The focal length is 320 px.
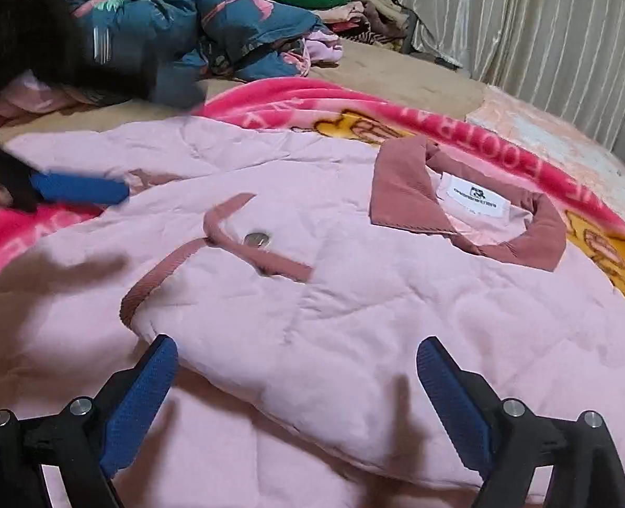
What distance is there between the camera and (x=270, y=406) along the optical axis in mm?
124

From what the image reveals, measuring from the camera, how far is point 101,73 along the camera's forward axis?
6.2 cm

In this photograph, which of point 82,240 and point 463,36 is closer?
point 82,240

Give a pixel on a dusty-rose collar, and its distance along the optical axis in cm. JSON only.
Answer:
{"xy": [404, 193], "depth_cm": 29.0}

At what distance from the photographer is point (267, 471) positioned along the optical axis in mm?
122

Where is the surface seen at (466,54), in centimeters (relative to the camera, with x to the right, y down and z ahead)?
(122.8, -155.3, 194.1)

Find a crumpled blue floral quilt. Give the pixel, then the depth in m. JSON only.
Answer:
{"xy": [195, 20], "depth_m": 0.584}

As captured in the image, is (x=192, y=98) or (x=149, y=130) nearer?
(x=192, y=98)

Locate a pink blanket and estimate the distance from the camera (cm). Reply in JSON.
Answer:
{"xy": [315, 104], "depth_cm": 50.8}

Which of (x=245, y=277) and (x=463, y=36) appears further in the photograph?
(x=463, y=36)

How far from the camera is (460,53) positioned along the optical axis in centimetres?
197.5

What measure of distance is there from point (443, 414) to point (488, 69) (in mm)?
2634

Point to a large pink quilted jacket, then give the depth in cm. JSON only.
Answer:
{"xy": [351, 308], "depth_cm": 15.7}

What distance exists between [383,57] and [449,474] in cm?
144.0

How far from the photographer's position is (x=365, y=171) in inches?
12.60

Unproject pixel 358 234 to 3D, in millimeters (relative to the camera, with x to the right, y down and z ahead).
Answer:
(28, -12, 193)

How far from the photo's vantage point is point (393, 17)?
1.690 m

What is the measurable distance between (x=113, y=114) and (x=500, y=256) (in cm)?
69.5

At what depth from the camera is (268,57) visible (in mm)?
679

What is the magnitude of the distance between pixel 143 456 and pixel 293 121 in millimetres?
468

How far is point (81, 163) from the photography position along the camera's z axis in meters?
0.268
